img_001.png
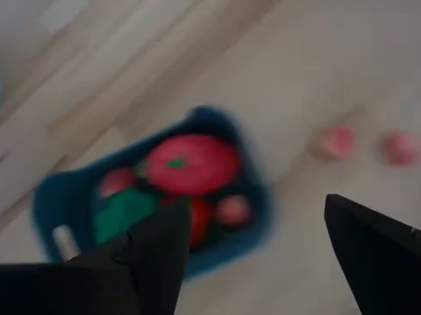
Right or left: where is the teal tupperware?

Left.

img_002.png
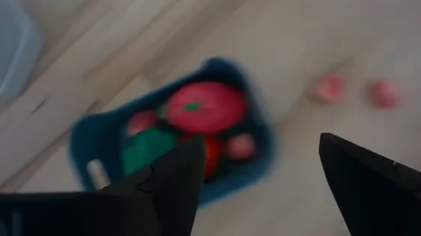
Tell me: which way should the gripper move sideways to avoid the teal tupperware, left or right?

Right.

